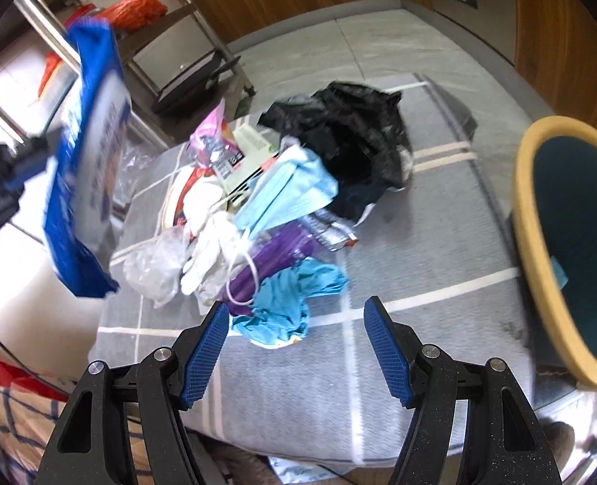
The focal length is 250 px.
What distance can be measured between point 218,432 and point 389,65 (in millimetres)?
972

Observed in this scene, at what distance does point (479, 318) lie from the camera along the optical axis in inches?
5.11

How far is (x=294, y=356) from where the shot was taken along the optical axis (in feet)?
0.560

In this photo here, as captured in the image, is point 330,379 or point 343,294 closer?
point 330,379

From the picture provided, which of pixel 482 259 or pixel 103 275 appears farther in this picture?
pixel 482 259

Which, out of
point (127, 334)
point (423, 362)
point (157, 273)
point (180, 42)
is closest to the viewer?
point (423, 362)

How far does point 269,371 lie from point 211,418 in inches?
3.01

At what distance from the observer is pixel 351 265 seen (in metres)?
0.186

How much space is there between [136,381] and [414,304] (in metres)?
0.164

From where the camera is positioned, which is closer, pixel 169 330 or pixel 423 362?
pixel 423 362

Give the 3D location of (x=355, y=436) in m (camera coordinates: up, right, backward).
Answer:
(-0.132, 0.038, -0.128)

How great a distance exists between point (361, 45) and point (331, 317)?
1078 millimetres

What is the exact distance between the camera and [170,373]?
0.066 metres

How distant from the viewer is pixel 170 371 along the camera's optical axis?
0.067 metres

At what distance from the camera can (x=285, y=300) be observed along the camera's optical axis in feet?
0.491

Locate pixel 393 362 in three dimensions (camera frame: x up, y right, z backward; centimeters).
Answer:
(-4.3, 3.4, -7.6)

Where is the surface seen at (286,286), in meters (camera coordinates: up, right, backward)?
(-0.027, -0.008, -0.154)

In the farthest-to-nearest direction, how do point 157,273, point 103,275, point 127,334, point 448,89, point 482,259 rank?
point 448,89 → point 127,334 → point 157,273 → point 482,259 → point 103,275

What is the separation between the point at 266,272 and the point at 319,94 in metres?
0.149

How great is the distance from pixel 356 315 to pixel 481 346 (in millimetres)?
94

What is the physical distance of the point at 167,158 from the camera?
38.2 centimetres

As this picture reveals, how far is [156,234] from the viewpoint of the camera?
0.987ft

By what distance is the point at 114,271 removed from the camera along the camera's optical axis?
312mm
